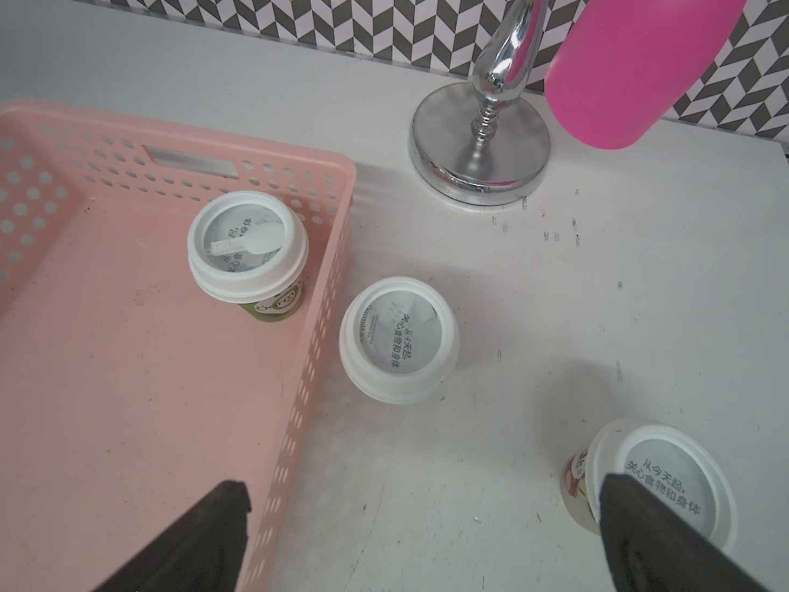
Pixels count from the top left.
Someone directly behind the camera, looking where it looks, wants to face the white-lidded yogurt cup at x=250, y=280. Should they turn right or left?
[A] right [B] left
B
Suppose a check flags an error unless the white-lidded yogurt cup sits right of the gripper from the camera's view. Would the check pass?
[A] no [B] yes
A
